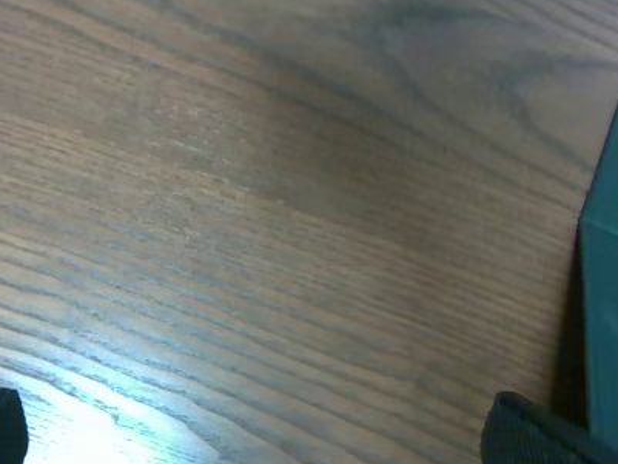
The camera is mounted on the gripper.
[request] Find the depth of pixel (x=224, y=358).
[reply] 27.0 centimetres
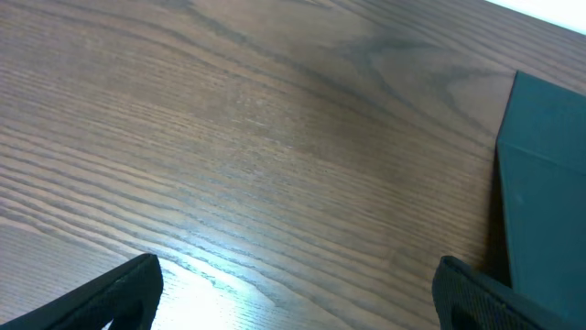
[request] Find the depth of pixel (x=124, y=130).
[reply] 27.6 centimetres
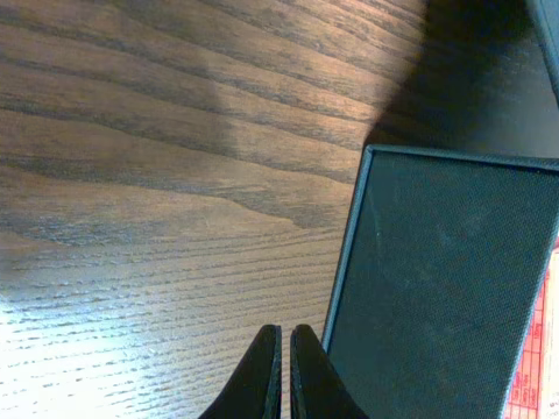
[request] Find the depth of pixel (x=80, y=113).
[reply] 10.8 centimetres
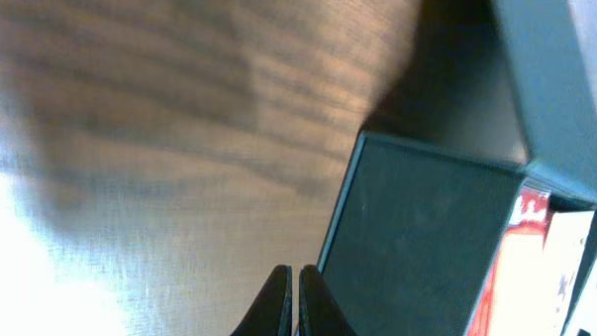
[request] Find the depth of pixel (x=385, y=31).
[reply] 16.9 centimetres
